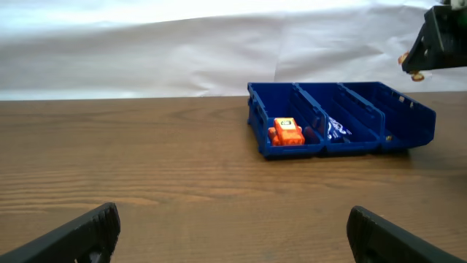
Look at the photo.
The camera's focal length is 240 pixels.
The blue three-compartment tray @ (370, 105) lies ahead of the gripper tips, along the gripper axis, by 33cm.
In the photo, the blue three-compartment tray is found to the right of the gripper.
